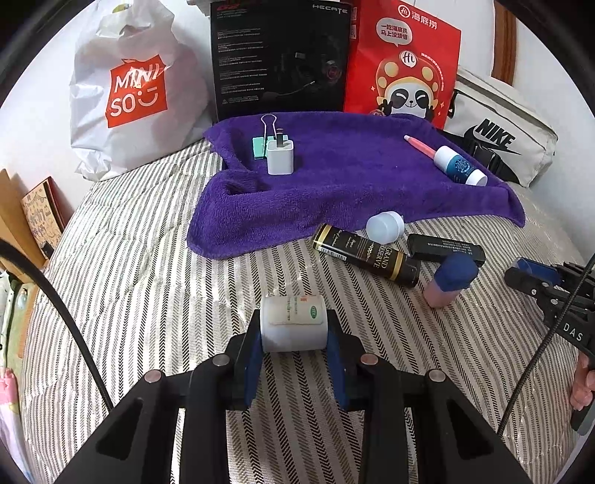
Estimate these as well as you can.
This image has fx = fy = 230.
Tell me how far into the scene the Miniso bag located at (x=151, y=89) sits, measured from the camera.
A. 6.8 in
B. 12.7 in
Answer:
A
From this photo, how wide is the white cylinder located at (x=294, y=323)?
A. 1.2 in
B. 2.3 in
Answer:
A
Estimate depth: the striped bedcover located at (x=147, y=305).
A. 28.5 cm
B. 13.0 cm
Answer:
B
